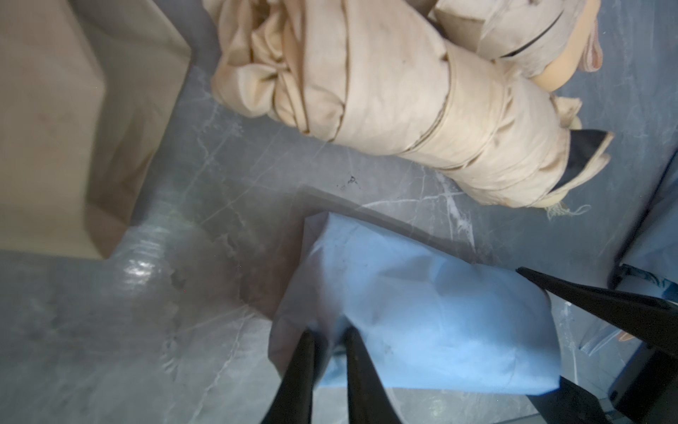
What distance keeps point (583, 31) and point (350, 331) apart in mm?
187

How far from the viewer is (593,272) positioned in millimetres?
251

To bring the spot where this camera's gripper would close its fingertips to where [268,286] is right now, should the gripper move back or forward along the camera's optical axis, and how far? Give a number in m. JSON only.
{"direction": "forward", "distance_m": 0.019}

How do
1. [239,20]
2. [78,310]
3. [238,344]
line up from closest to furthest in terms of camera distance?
1. [239,20]
2. [78,310]
3. [238,344]

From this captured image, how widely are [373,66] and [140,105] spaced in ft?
0.267

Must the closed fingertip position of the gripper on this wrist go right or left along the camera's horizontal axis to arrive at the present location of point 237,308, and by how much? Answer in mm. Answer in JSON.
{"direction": "left", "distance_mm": 44}

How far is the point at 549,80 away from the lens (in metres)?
0.133

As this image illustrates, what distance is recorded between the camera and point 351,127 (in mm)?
71

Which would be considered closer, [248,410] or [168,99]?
[168,99]

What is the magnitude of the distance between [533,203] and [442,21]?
0.305ft

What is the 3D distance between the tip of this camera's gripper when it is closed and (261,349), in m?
0.045

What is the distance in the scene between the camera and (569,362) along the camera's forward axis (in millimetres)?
268

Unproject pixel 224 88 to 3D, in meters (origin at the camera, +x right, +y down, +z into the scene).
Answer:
(-0.029, -0.030, 0.063)

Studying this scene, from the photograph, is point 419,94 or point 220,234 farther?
point 220,234

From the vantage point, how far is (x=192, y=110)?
3.55 inches

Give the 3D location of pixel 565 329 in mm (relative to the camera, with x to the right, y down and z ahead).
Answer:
(247, 119, 249)

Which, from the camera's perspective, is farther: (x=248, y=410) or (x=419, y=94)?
(x=248, y=410)

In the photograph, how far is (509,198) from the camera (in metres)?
0.122

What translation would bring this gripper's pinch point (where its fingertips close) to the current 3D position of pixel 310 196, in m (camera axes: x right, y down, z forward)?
(-0.010, -0.056, 0.019)

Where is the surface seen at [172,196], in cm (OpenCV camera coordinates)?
(-6.2, -0.4, 9.3)

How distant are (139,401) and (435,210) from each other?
17.2 cm

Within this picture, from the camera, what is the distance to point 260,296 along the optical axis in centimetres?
11.3

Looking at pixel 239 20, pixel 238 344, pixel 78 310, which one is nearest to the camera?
pixel 239 20

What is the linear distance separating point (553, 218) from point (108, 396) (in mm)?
306

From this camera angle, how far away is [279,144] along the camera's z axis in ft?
0.343

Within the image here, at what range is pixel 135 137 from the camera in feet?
0.278

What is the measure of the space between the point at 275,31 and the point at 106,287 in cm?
10.4
